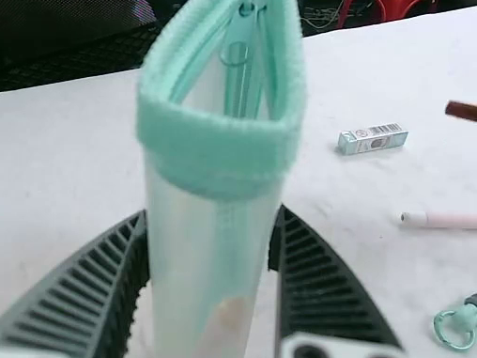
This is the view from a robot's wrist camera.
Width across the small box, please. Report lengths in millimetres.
about 21 mm
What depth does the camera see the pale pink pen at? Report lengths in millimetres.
about 307 mm
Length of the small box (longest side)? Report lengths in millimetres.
about 60 mm
